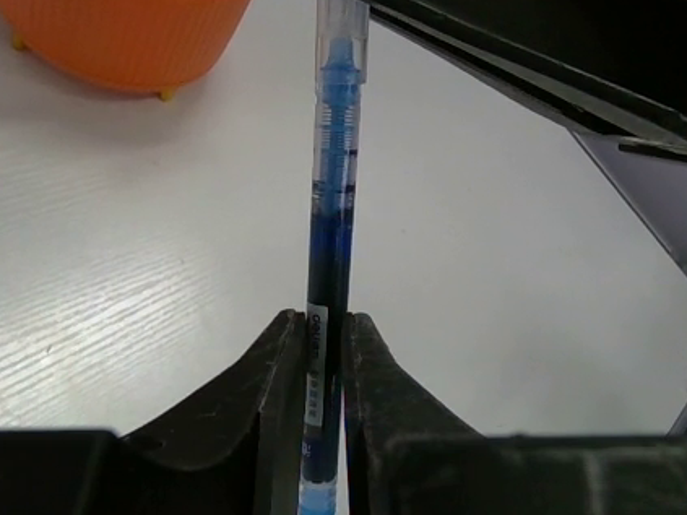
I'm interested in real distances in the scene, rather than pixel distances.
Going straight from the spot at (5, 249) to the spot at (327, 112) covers 9.6 in.
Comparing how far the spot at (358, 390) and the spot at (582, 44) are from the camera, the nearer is the spot at (358, 390).
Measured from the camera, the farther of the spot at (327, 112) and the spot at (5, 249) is the spot at (5, 249).
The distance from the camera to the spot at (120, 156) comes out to 14.7 in.
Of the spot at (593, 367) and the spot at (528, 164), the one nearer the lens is the spot at (593, 367).
